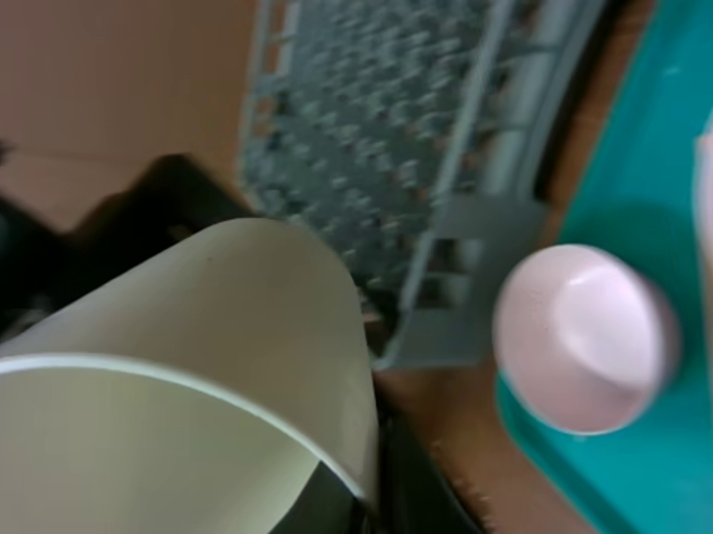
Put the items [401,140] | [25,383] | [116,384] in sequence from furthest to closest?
[401,140]
[116,384]
[25,383]

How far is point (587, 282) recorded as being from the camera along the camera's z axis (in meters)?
0.323

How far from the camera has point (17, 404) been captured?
3.16 inches

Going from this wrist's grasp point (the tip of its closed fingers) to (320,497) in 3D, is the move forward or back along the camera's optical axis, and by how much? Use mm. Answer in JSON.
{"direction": "back", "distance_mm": 32}

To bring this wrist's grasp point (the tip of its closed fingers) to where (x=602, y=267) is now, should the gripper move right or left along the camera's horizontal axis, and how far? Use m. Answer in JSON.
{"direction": "right", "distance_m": 0.159}

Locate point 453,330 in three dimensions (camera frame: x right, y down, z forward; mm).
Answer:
(82, 52, 400)

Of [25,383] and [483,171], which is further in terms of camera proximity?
[483,171]

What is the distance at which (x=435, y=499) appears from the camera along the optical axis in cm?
6.1

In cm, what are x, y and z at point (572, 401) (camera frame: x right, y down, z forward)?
(14.3, 8.9, 31.2)

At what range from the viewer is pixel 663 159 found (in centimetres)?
29.4

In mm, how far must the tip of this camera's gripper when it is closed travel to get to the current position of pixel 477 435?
380

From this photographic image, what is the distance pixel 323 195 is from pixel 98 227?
1.496ft

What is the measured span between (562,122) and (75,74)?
67.9cm

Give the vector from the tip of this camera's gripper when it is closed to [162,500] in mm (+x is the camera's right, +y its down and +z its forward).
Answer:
(-46, 17, 11)

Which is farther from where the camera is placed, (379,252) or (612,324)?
(379,252)

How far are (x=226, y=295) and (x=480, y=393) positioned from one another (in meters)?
0.398

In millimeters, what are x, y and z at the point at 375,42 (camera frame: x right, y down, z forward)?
(22, -257, 546)

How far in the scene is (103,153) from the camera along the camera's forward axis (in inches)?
29.49

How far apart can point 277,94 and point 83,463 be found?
69.6 centimetres

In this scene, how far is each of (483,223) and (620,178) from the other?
97mm

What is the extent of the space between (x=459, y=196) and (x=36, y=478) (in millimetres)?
295

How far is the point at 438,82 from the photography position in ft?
1.511

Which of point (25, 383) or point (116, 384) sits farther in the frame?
point (116, 384)

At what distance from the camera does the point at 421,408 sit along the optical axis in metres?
0.513

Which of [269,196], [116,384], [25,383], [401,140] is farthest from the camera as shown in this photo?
[269,196]

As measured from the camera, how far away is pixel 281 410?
63mm

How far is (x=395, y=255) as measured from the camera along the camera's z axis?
0.501m
